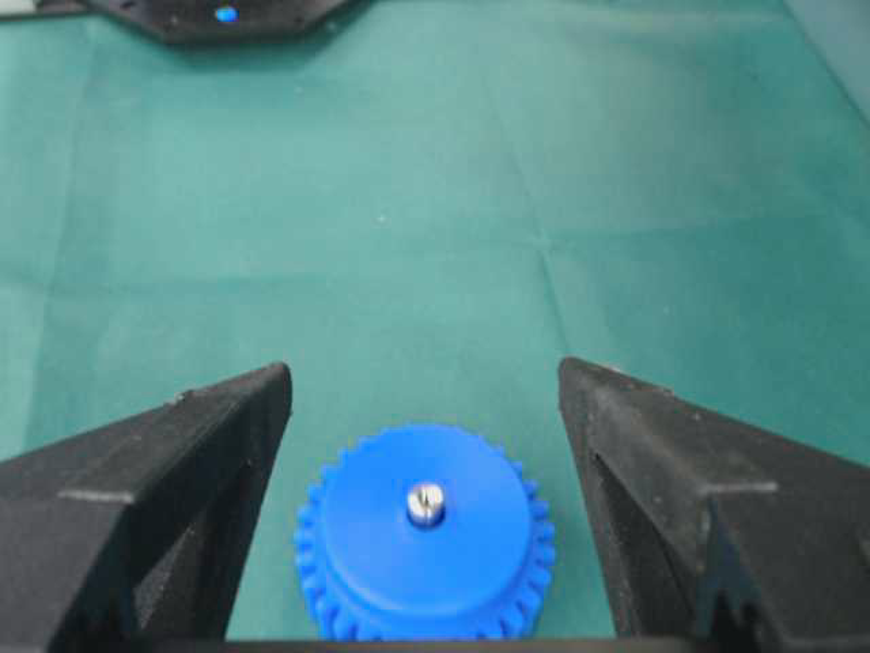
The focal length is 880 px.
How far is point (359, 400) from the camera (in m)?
0.373
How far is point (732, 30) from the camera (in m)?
0.556
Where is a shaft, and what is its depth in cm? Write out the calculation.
Position in the image: (424, 505)
Opposite edges: (426, 483), (426, 527)
Size in the image = 527 - 483 = 44 px
Actual size ~ 1.4 cm
Depth = focal length * actual size / size in the image = 880 * 1.4 / 44 = 28.0 cm
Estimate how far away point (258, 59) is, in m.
0.523
